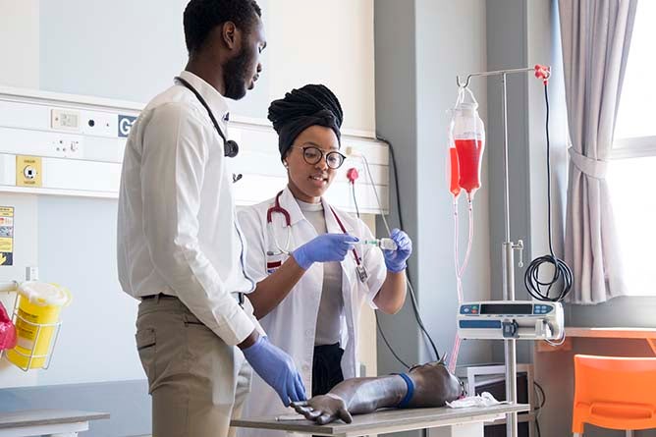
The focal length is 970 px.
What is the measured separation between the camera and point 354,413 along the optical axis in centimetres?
210

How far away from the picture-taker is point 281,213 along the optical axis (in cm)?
262

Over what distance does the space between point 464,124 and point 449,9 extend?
1.87 metres

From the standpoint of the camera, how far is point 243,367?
2.09m

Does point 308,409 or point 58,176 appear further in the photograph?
point 58,176

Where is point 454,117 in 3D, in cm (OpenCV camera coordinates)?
(41, -33, 319)

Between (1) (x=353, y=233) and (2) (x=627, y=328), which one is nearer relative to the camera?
(1) (x=353, y=233)

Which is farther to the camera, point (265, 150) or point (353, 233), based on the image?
point (265, 150)

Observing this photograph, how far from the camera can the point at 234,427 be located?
7.04 ft

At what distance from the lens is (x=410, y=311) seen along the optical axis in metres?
4.53

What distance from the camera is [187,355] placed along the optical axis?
1.84 meters

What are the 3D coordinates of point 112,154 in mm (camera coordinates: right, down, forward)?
(-788, -233, 3553)

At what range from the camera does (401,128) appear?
464 centimetres

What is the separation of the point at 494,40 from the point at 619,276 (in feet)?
4.50

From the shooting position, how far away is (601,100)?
4977 mm

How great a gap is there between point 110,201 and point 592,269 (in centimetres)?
256

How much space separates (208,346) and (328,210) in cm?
90

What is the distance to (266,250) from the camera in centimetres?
255

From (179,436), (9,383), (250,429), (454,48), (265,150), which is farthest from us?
(454,48)

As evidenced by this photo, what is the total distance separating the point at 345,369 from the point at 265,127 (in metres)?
1.75

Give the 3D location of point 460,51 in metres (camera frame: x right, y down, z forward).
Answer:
(0.67, -0.84, 4.91)

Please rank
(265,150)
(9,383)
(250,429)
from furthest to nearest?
(265,150)
(9,383)
(250,429)

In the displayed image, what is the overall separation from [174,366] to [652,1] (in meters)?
4.01
